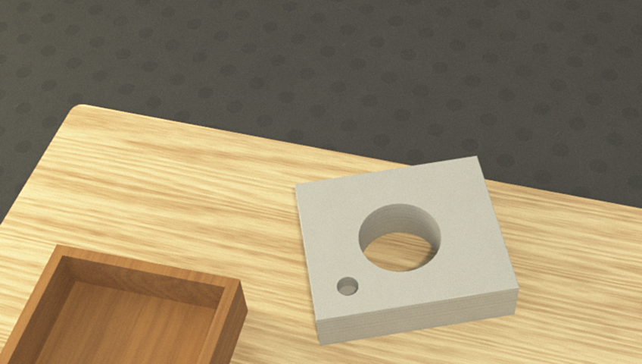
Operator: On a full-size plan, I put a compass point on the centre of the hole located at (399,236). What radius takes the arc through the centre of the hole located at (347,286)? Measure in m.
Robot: 0.046
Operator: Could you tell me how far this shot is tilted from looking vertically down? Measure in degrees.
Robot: 38
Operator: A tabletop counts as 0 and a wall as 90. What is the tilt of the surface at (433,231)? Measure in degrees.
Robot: 90
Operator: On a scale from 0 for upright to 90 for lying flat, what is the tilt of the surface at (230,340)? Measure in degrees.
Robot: 0
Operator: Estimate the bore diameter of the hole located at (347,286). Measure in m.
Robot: 0.013
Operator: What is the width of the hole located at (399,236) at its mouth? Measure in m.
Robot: 0.049
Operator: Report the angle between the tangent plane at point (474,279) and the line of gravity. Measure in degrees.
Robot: 90
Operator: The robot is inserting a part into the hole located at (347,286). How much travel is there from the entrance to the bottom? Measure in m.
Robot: 0.010
